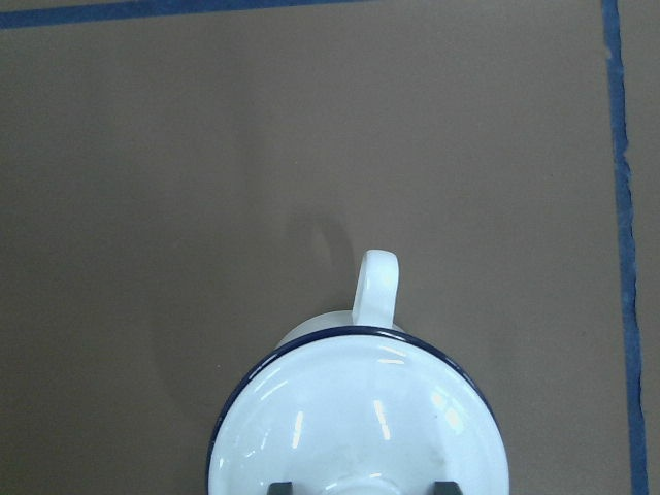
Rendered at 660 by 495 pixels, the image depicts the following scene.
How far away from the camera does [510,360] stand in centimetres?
27.6

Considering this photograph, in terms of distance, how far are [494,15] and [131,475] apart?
339mm

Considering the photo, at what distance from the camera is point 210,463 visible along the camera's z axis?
0.172 m

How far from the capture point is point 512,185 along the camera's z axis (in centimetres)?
27.5

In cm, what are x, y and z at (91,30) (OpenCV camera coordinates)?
(-13.8, -12.7, 27.6)

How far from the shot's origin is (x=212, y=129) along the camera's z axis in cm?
27.6

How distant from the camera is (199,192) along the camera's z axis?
0.276 m

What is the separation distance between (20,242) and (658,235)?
37.0 cm

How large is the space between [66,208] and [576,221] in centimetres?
29.4

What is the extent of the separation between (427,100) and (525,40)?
66mm

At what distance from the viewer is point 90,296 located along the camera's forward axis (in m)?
0.278

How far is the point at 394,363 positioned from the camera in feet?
0.548

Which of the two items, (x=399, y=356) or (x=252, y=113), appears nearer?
(x=399, y=356)

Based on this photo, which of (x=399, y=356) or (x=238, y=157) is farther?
(x=238, y=157)

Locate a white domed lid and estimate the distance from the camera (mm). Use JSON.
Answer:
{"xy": [351, 413], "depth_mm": 165}

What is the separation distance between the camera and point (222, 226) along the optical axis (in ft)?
0.907

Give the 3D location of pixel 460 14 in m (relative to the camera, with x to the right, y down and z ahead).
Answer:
(0.075, -0.134, 0.274)
